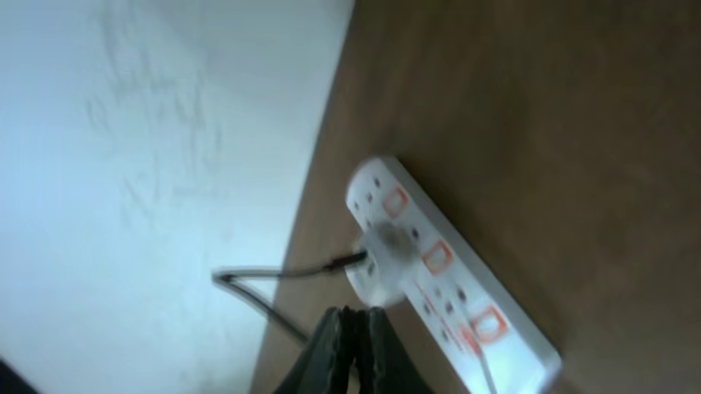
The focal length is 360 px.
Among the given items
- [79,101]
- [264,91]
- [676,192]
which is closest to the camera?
[676,192]

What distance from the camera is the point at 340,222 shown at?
1.337 feet

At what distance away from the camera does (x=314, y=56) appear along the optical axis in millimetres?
334

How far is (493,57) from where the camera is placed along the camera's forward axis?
21.3 cm

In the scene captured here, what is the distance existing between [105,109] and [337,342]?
295 millimetres

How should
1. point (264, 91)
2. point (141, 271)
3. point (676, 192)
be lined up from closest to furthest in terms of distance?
point (676, 192) → point (264, 91) → point (141, 271)

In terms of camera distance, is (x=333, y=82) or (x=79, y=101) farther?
(x=333, y=82)

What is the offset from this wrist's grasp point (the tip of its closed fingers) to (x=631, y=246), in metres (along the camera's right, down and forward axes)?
(0.139, -0.010, 0.077)

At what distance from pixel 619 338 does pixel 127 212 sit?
0.413 meters

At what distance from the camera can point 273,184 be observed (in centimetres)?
43.8

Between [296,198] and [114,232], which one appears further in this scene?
[296,198]

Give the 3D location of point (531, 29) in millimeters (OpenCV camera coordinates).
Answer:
(100, -91, 191)

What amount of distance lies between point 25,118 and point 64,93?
33 mm

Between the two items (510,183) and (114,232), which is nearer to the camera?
(510,183)

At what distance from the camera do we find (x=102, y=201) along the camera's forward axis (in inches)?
13.33

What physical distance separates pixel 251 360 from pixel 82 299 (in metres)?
0.540

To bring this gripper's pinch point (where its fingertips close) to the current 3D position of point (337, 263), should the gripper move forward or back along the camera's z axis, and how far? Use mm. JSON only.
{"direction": "forward", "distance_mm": 159}

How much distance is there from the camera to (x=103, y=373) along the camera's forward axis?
0.581m

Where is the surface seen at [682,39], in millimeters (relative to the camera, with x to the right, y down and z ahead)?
(136, -63, 143)

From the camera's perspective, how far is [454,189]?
0.258 meters

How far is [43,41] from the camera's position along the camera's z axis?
228 millimetres

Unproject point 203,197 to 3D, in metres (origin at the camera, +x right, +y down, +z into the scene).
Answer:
(-0.162, 0.001, 0.398)

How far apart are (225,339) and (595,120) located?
28.43 inches

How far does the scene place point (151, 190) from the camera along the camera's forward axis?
357 millimetres

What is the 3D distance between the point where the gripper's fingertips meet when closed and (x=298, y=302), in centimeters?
50.2

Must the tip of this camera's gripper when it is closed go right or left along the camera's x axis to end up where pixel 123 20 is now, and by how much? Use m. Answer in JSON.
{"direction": "left", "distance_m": 0.152}

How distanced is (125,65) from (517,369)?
1.108 ft
